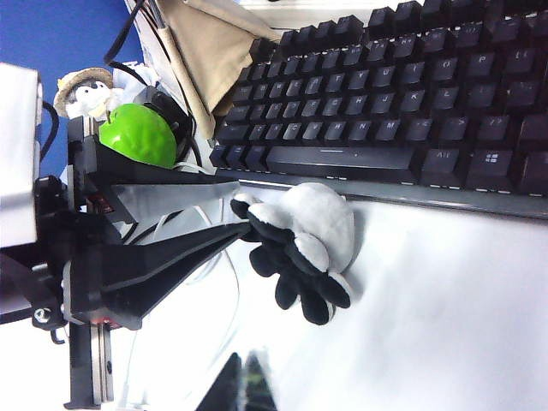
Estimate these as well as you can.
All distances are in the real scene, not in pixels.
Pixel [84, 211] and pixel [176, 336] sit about 13.6 centimetres from each other.
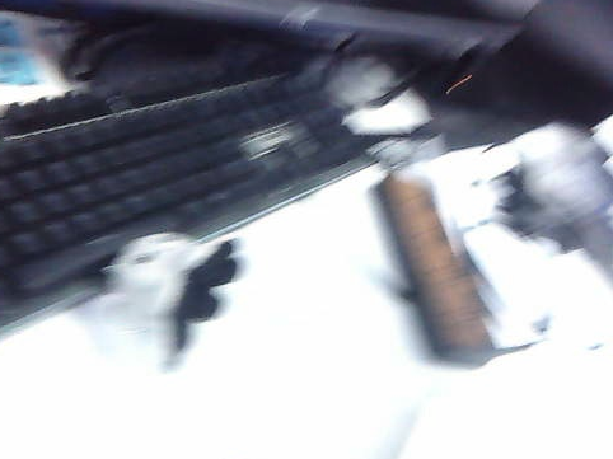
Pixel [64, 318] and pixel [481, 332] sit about 32.5 centimetres from each other.
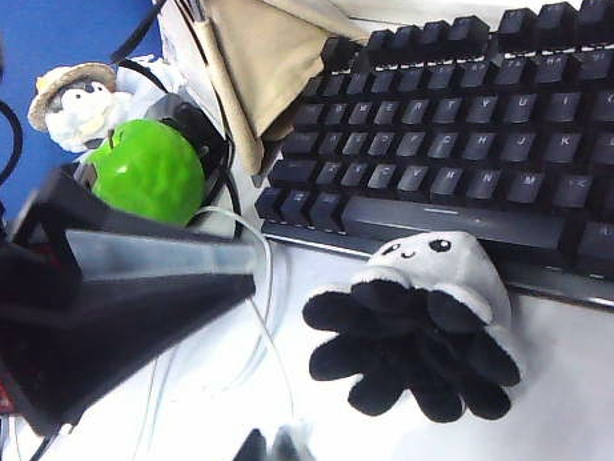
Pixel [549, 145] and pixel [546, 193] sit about 2.1 centimetres from each other.
